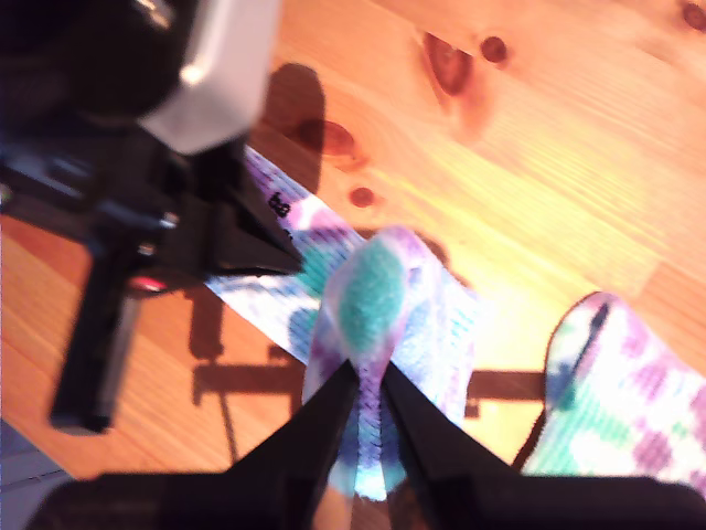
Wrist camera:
Q: distance from camera to the point at 368,22, in centimeters? Just the number.
A: 29.4
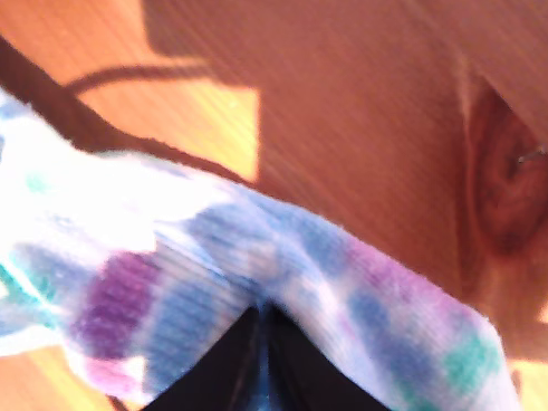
Q: distance from camera to the point at 7,204, in centimeters? Just the number.
A: 13.1
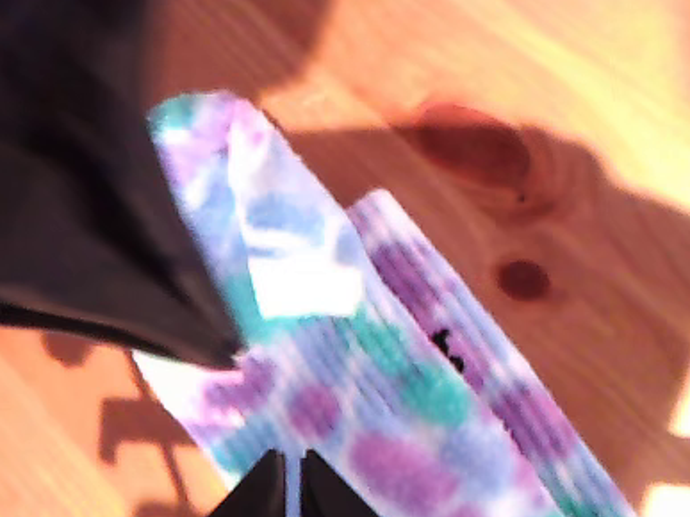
Q: distance from camera to the point at 348,298, in centimeters? Just the number.
A: 21.7
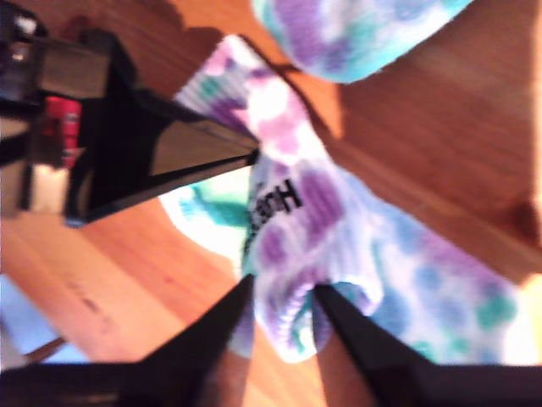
Q: distance from camera to the point at 366,277, in centimeters? Just the number.
A: 11.2
